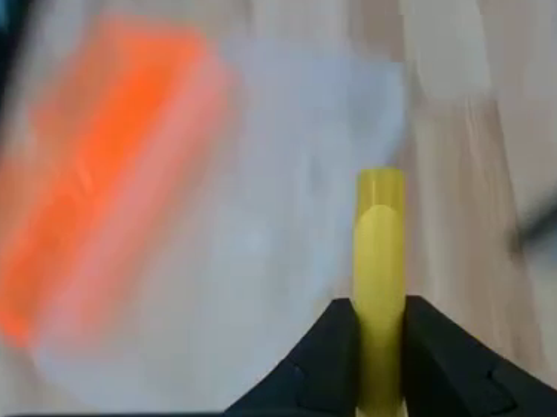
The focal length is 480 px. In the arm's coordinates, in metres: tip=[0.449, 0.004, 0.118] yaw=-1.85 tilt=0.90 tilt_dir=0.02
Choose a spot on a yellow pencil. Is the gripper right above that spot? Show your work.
Yellow pencil: at (379, 301)
Where the gripper would land: (385, 323)
Offset right in the picture ≈ 0.003 m
Offset up in the picture ≈ -0.001 m
Picture right, in the arm's axes = (cos(yaw), sin(yaw)) = (cos(-1.85), sin(-1.85)) = (-0.276, -0.961)
Picture up, in the arm's axes = (-sin(yaw), cos(yaw)) = (0.961, -0.276)
Move = offset right · picture right + offset up · picture up = 0.003 · (-0.276, -0.961) + (-0.001) · (0.961, -0.276) = (-0.002, -0.003) m
Target = tip + move = (0.449, 0.004) + (-0.002, -0.003) = (0.447, 0.001) m
Length of the move = √((-0.002)² + (-0.003)²) = 0.004 m
Lined up (within 0.02 m)? 0.004 < 0.02, so yes
